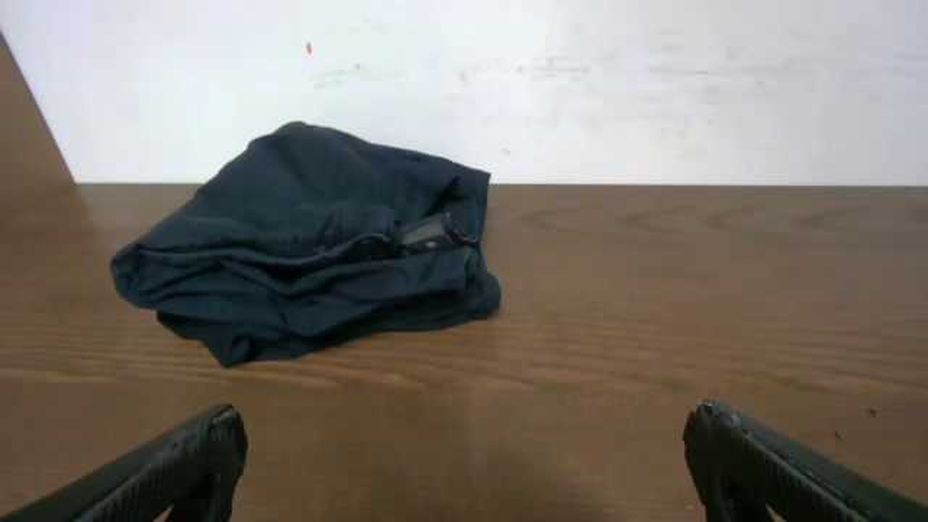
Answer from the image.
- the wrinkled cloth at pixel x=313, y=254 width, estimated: 30.4 cm
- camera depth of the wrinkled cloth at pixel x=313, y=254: 31.7 cm
